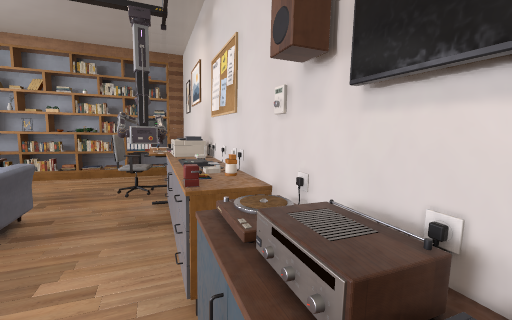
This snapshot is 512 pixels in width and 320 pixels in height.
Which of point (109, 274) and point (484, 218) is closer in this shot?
point (484, 218)

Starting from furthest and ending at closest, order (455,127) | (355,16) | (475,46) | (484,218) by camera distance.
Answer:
(355,16)
(455,127)
(484,218)
(475,46)

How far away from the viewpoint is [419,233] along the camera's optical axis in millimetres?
661

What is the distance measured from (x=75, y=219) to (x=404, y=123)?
11.383 ft

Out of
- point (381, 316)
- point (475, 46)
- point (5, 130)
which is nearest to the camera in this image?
point (381, 316)

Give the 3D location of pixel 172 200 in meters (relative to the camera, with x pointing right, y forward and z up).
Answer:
(-0.791, 2.348, -0.384)

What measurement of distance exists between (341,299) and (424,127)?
0.49m

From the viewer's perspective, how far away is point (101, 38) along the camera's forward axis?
467.6cm

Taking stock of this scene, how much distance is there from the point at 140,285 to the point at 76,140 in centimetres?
457.9

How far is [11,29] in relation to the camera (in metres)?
4.33

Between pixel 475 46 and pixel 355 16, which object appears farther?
pixel 355 16

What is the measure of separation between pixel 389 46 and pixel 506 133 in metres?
0.32

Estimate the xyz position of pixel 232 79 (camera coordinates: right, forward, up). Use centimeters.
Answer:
(-20.0, 211.3, 68.6)

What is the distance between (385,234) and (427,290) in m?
0.13

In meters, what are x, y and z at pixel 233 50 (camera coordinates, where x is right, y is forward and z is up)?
(-0.189, 2.086, 0.922)

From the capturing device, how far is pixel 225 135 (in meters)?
2.43

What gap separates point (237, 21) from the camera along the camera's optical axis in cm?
201.3

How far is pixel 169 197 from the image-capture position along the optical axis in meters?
2.84

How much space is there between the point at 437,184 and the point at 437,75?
0.27 m

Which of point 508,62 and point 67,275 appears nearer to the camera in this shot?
point 508,62

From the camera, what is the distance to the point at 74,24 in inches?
160.01

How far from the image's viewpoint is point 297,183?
45.64 inches

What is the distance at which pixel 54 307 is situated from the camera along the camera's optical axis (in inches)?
58.69
